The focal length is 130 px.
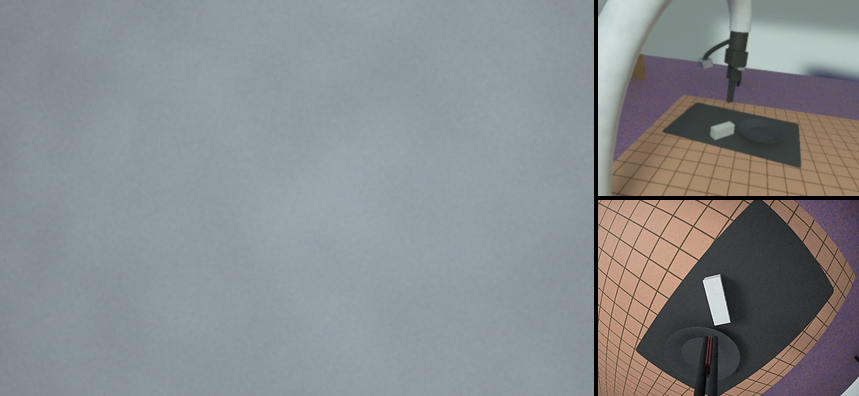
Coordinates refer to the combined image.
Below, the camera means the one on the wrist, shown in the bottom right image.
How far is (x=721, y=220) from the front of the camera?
0.221 metres

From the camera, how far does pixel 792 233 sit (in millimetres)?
235

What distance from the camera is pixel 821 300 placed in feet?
0.926

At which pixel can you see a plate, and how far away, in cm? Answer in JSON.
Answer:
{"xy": [690, 351], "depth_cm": 29.4}

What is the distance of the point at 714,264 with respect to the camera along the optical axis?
245mm

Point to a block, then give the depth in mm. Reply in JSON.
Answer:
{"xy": [717, 299], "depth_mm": 224}

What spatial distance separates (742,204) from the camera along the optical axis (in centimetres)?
21.4

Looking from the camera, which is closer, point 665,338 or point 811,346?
point 665,338

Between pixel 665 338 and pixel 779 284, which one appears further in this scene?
pixel 665 338

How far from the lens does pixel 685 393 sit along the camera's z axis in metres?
0.352

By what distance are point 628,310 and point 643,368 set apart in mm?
198

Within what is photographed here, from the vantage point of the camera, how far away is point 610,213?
18.8 cm

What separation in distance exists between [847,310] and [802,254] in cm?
173.8

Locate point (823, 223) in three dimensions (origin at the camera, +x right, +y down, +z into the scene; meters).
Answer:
(0.965, -0.711, 0.958)

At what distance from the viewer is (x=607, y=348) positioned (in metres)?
0.293

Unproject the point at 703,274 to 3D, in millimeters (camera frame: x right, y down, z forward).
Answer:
(-47, -44, 249)

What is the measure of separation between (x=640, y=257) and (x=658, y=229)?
0.071 m

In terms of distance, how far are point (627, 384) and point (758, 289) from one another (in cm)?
58.5
